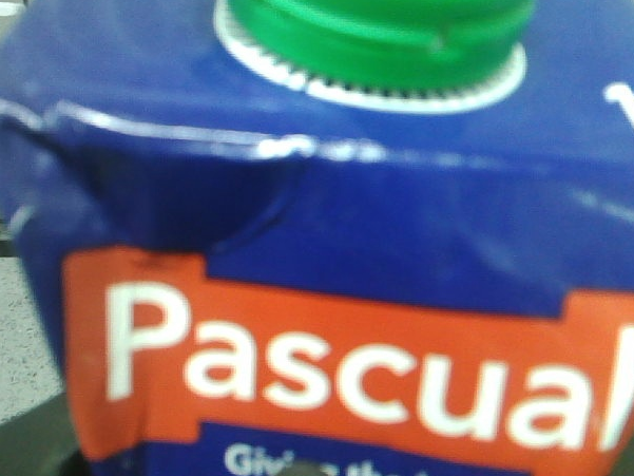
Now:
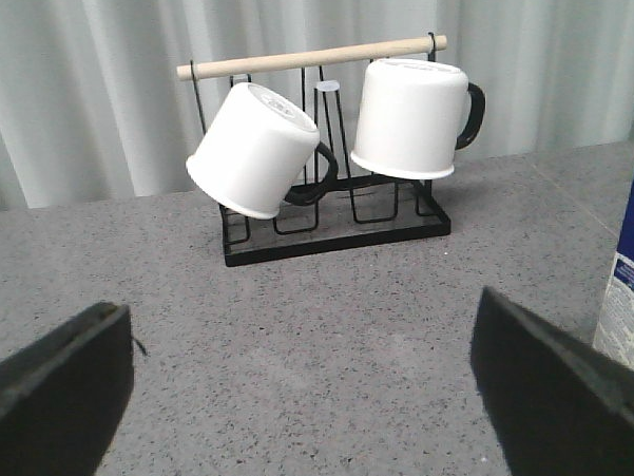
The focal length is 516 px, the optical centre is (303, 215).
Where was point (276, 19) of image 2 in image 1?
out of view
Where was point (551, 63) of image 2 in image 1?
hidden
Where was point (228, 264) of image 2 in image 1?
out of view
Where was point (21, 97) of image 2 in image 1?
out of view
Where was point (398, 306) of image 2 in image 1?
hidden
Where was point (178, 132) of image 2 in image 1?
out of view
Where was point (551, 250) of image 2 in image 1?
hidden
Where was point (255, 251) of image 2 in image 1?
out of view
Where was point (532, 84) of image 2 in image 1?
hidden
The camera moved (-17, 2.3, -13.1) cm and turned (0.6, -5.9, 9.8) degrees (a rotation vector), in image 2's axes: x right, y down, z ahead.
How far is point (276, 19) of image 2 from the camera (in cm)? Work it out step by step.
In image 1: out of view, so can't triangulate
Estimated depth ≈ 59.4 cm
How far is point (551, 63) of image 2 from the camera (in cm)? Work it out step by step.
In image 1: hidden, so can't triangulate
Estimated depth ≈ 64.2 cm
